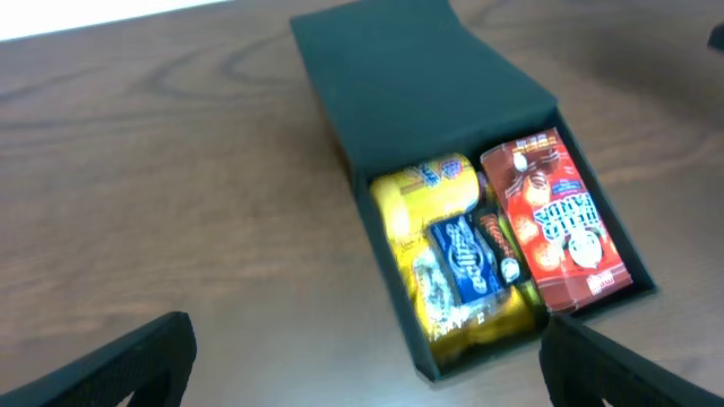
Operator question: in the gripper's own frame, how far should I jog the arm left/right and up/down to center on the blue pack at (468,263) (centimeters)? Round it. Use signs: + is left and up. (-9, -11)
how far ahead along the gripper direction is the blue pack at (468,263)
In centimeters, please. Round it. 19
